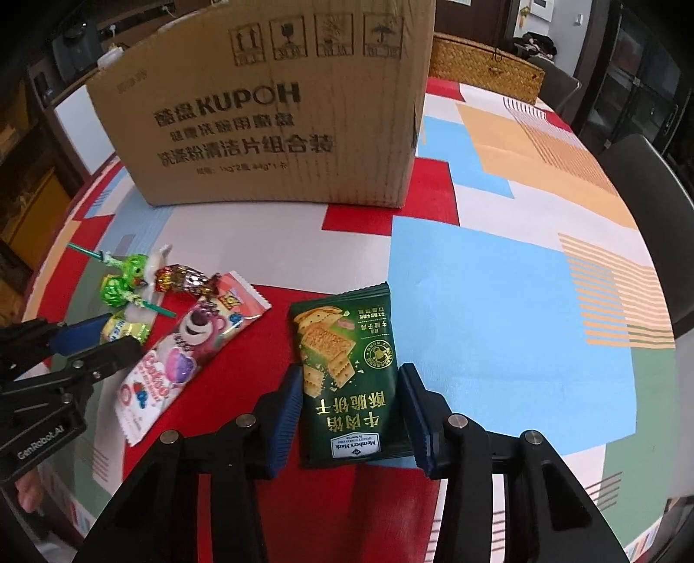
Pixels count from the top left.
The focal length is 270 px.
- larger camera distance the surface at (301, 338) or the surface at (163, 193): The surface at (163, 193)
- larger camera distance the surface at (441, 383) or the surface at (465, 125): The surface at (465, 125)
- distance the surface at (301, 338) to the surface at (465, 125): 12.3 inches
